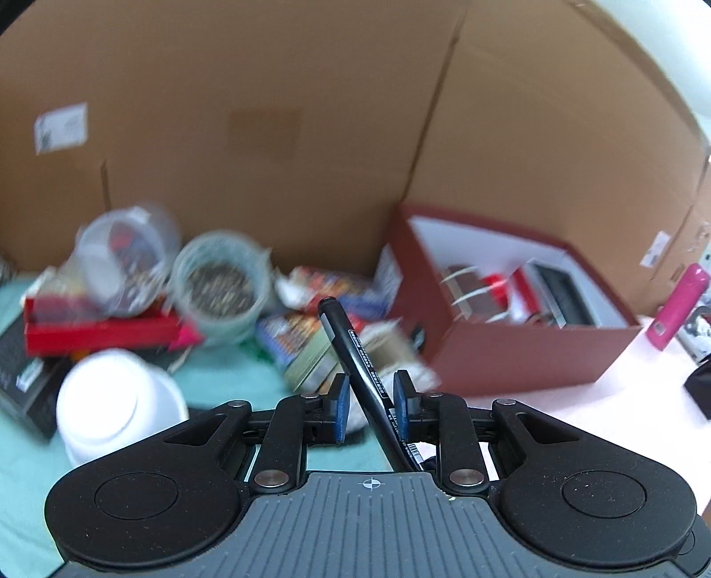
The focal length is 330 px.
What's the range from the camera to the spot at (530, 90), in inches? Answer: The depth is 11.1in.
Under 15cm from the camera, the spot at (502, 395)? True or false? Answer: False
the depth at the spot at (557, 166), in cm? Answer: I'd say 35.2cm.
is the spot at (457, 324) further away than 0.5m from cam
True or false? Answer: False
